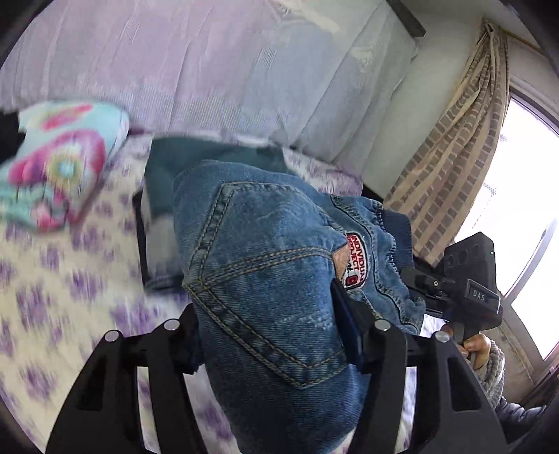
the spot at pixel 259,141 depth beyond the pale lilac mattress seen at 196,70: 219 mm
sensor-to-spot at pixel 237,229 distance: 98 mm
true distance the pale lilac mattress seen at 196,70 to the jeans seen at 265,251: 668 mm
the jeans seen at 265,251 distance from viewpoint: 92 mm
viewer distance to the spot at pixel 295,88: 625 mm
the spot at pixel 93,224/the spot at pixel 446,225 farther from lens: the spot at pixel 446,225
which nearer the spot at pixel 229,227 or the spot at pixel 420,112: the spot at pixel 229,227
